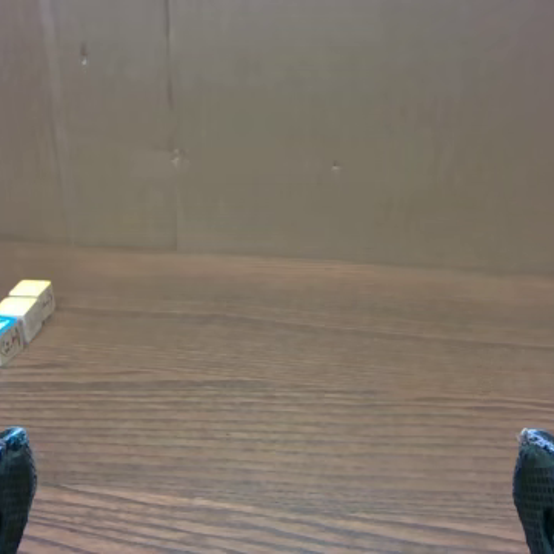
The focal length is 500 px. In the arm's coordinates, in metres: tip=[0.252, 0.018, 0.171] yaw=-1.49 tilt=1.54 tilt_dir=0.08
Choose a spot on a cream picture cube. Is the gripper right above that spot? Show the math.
Cream picture cube: pixel (20, 307)
Going straight down, the gripper lands: below the picture
Offset right in the picture ≈ -0.219 m
Offset up in the picture ≈ 0.313 m
Picture right, in the arm's axes = (cos(yaw), sin(yaw)) = (cos(-1.49), sin(-1.49)) = (0.081, -0.997)
Picture up, in the arm's axes = (-sin(yaw), cos(yaw)) = (0.997, 0.081)
Move = offset right × picture right + offset up × picture up = -0.219 × (0.081, -0.997) + 0.313 × (0.997, 0.081) = (0.294, 0.244) m
Goal = tip + move = (0.252, 0.018) + (0.294, 0.244) = (0.546, 0.262) m
Distance to move = √(0.294² + 0.244²) = 0.382 m
Lined up (within 0.02 m)? 0.382 ≥ 0.02, so no
